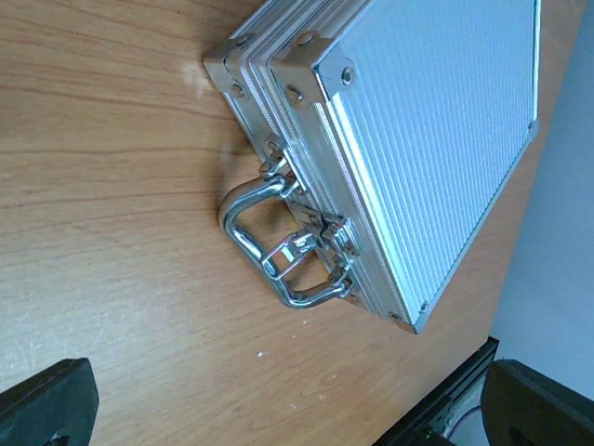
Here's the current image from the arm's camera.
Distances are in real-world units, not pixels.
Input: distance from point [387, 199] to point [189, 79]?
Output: Estimated: 10.4 centimetres.
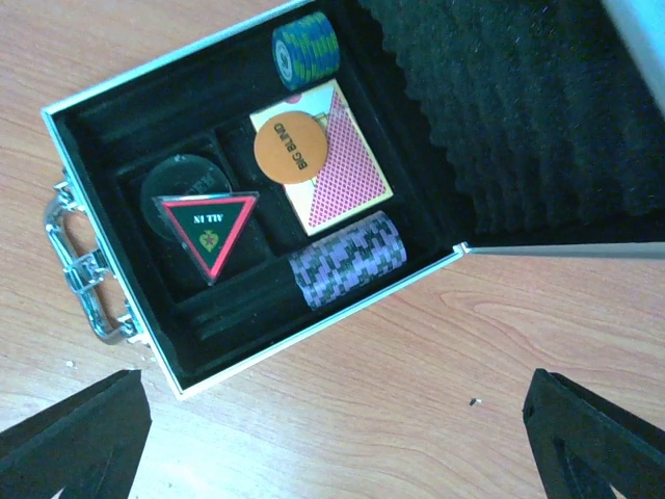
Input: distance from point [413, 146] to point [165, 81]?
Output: Estimated: 17.3 centimetres.
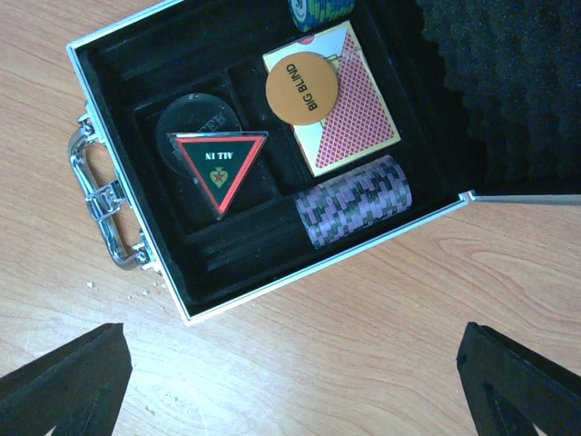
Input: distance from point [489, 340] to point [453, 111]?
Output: Estimated: 17.9 centimetres.
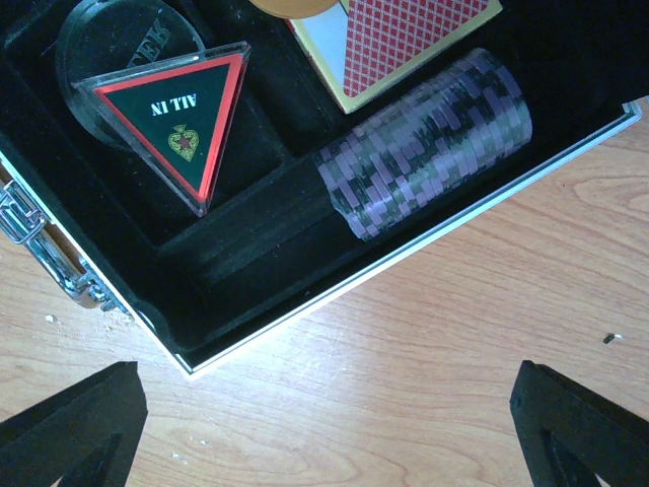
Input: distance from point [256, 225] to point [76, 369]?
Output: Estimated: 13.5 centimetres.
